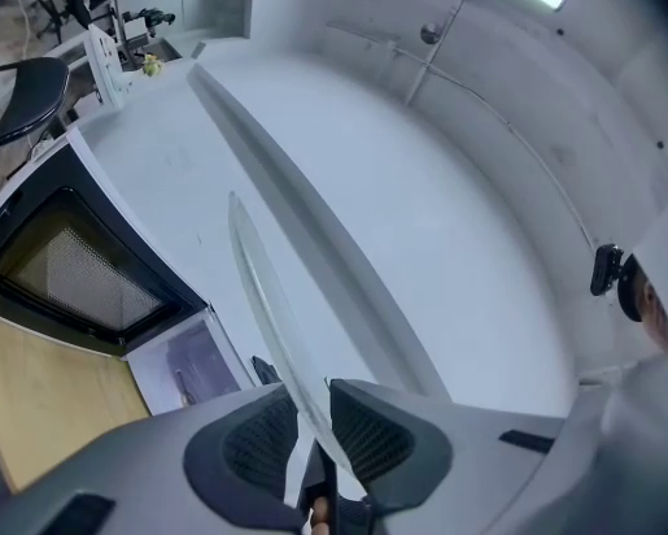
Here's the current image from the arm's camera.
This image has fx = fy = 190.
foreground pick, the surface at (407, 269) vs the surface at (483, 248)	surface at (407, 269)
depth order the surface at (359, 159) vs the surface at (445, 266) - farther	surface at (359, 159)
the surface at (471, 174) depth (from camera) (centimeters)	108.1
the surface at (483, 217) z-depth (centimeters)	93.2
the surface at (471, 174)–the surface at (445, 266) distance (centimeters)	80.0
the surface at (439, 144) depth estimate (centimeters)	113.6
3D distance between the surface at (439, 144) and the surface at (359, 159) (centimeters)	67.6
